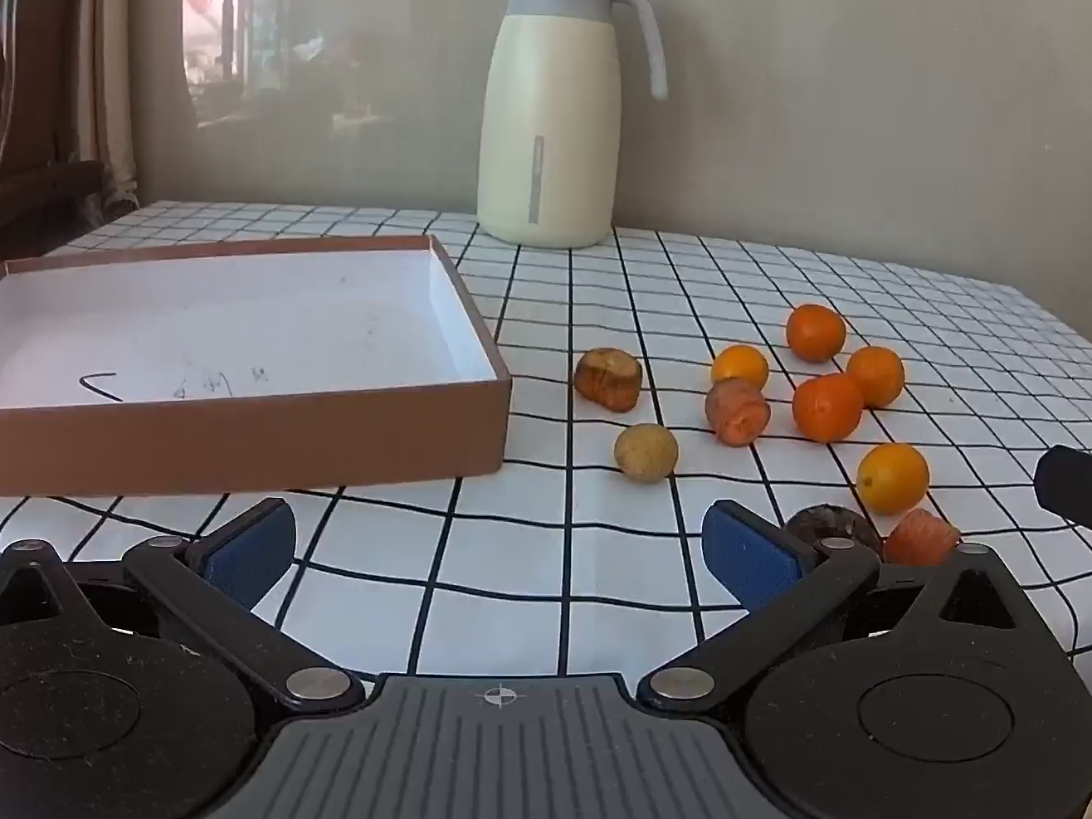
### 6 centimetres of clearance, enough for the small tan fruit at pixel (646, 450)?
yes

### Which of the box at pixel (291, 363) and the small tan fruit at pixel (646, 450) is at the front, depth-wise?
the small tan fruit

